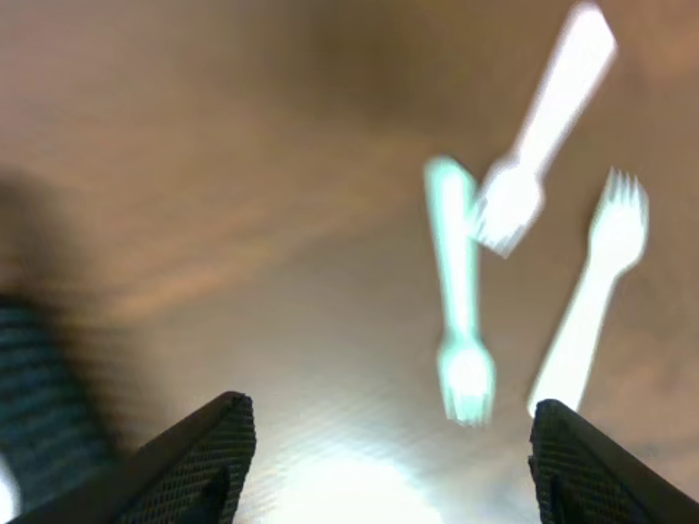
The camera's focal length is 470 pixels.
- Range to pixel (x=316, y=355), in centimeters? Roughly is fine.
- 29 cm
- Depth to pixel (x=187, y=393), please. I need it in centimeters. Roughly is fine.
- 29 cm
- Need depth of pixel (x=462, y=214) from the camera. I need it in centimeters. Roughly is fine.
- 28 cm
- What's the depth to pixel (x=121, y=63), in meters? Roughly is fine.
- 0.29 m
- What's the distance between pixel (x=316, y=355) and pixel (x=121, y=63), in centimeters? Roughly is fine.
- 21 cm
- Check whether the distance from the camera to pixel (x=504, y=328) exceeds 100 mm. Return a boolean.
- true
